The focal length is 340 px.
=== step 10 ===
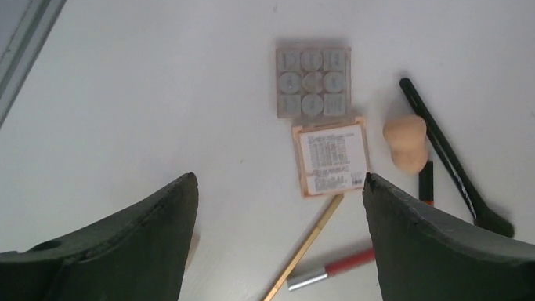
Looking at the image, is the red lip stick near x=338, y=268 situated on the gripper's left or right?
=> Right
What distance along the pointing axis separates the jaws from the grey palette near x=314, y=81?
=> 15.9 cm
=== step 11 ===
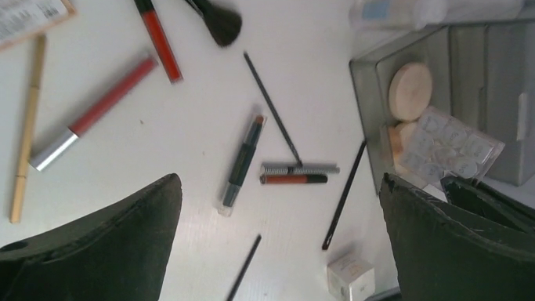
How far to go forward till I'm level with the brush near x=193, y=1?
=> 21.5 cm
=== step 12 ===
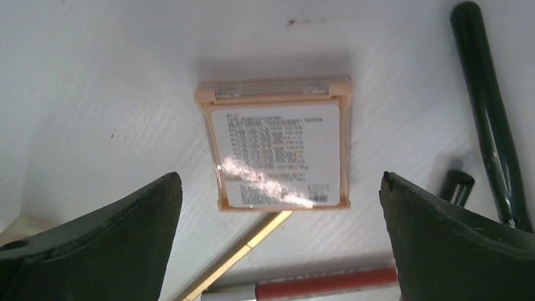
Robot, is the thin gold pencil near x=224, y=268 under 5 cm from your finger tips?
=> No
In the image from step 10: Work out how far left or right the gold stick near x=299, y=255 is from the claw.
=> 1.7 cm right
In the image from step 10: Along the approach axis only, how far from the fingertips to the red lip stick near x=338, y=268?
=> 3.0 cm
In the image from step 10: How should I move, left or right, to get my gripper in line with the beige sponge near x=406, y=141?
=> Right
